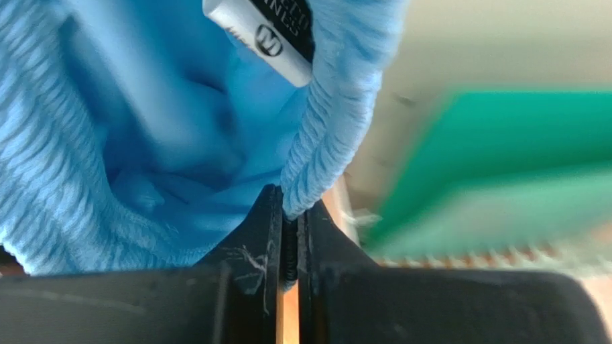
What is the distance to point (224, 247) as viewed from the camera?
0.094 m

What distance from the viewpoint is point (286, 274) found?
0.325 feet

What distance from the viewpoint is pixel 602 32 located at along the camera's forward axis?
0.887ft

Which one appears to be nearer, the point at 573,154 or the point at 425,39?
the point at 573,154

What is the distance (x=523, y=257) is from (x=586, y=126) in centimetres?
21.2

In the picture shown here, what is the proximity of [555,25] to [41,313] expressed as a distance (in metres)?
0.304

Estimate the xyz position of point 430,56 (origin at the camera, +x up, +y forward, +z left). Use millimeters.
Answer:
(75, 279, -81)

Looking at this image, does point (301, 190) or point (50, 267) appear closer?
point (301, 190)

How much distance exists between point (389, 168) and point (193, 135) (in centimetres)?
25.0

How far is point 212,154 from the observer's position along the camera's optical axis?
176mm

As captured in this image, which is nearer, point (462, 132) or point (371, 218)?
point (462, 132)

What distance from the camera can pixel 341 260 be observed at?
0.086 metres

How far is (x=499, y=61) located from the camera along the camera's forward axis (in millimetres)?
285

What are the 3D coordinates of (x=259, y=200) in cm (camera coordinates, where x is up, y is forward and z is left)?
(-0.8, 12.7, 1.4)

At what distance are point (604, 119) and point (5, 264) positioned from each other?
1.508 feet

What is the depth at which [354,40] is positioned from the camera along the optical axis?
0.091 m

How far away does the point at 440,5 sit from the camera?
24.4cm
